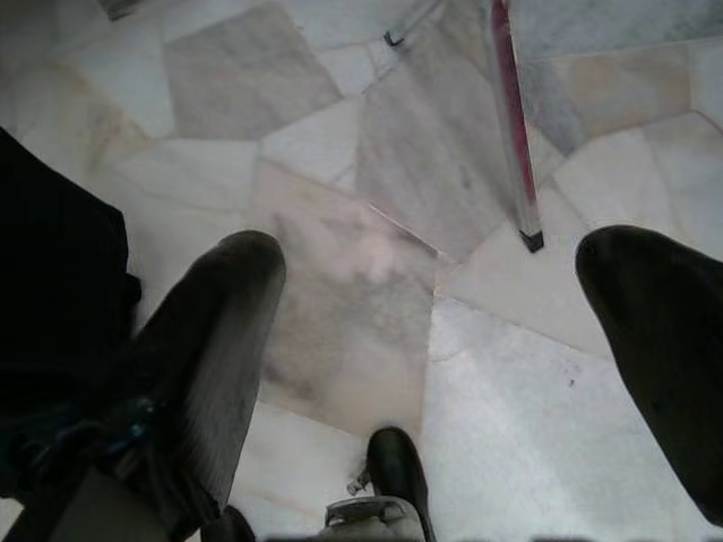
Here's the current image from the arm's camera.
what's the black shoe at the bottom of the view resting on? the black shoe is on the stone-tiled floor.
What is the distance between the camera and the spot at (225, 117)? I need it in cm. Reply in plain English. It's 75.5 cm away.
Is the camera more than 40 cm away from the spot at (437, 86)? Answer yes or no. yes
The spot at (118, 20) — depth? I need it in cm. Reply in plain English. It's 82.1 cm away.
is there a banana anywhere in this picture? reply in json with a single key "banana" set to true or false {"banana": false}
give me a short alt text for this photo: dark gripper fingers above a stone floor
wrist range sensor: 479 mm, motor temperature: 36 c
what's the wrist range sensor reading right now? the wrist range sensor reads 479 mm.
What's the range from the camera to the marble floor located at (372, 284)? I need it in cm. Reply in plain English. Looks like 65.5 cm.
